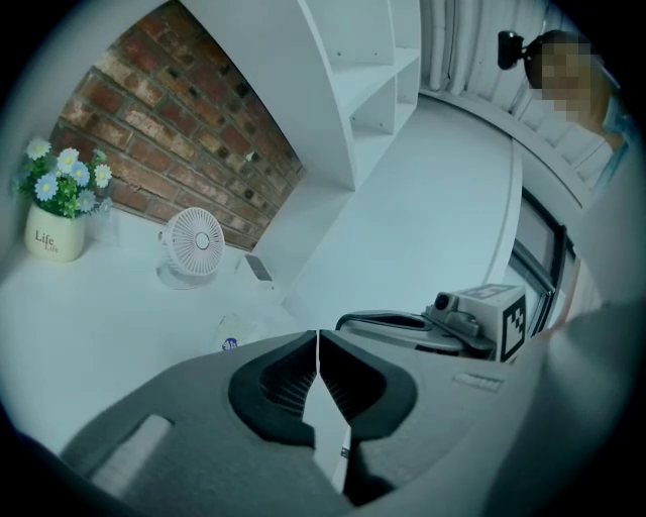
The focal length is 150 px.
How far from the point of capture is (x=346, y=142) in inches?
12.70

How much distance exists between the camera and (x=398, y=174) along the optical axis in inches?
28.68

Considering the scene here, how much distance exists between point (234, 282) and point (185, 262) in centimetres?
24.9

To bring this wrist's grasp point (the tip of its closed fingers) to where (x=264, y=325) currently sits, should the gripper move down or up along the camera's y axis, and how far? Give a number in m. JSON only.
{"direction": "down", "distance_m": 0.156}

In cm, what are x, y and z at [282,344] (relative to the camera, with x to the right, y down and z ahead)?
(-2.2, 5.4, 8.3)

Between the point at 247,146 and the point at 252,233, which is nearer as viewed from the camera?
the point at 247,146

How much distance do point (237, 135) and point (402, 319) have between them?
602 millimetres

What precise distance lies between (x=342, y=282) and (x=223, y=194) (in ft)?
1.80

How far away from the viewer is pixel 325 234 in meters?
0.54

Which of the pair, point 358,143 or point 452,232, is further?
point 452,232

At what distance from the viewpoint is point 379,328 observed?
106mm

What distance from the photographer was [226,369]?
0.175 ft

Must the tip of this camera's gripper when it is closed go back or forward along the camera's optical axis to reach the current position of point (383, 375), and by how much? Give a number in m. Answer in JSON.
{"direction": "back", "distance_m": 0.058}

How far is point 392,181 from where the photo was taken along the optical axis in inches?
28.46

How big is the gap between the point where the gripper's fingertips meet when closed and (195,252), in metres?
0.32

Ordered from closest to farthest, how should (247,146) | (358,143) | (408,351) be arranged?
(408,351), (247,146), (358,143)

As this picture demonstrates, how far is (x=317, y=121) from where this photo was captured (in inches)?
11.85

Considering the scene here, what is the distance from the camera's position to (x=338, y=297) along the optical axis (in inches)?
23.29

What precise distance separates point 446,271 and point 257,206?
912 mm

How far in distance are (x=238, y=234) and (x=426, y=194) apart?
0.94m

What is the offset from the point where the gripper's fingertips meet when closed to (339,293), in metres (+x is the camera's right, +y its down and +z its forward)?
(0.074, 0.096, 0.485)

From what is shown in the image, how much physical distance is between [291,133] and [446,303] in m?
0.57

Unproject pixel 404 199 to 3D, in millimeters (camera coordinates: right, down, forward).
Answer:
(431, -287, 688)

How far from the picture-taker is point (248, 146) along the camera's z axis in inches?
16.48

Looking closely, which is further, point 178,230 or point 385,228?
point 385,228

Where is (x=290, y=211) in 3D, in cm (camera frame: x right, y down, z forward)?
(-11.7, -18.2, 60.3)

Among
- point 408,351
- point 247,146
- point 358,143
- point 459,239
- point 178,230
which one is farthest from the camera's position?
point 459,239
